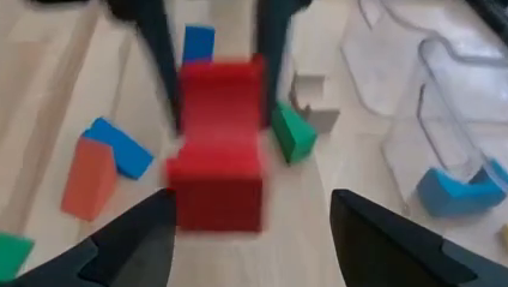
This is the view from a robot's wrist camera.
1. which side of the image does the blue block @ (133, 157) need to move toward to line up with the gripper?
Right
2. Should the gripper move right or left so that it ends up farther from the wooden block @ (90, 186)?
Right
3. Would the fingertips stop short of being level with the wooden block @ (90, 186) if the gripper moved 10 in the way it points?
No
